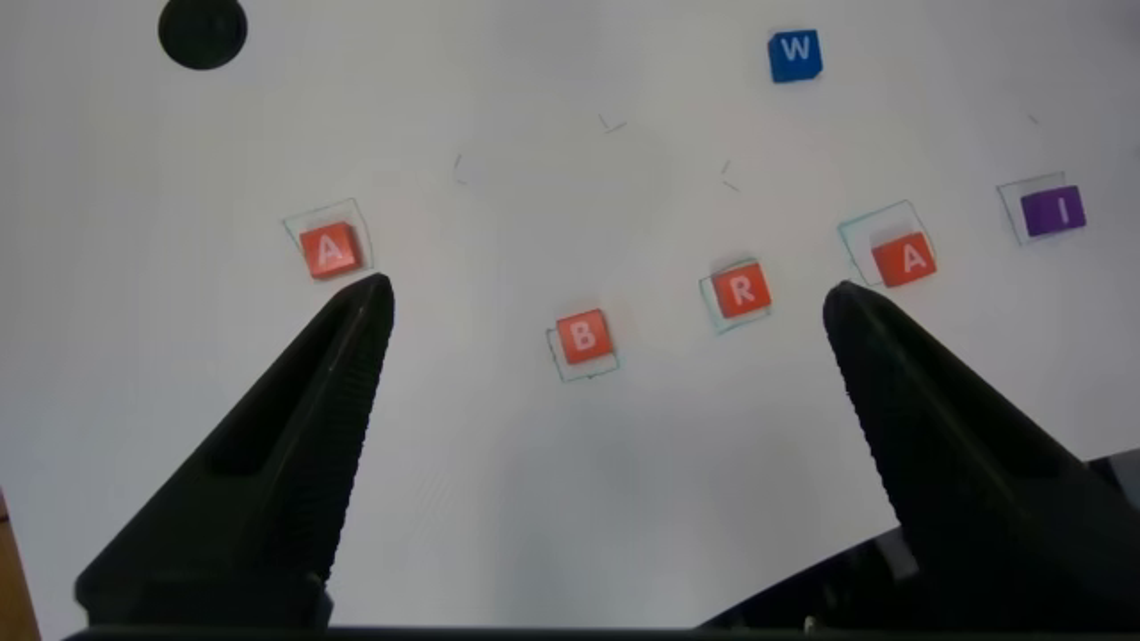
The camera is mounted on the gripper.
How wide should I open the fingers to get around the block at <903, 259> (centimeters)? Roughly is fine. Somewhere near 3 centimeters.
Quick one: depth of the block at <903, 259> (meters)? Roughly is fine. Somewhere near 0.38 meters.
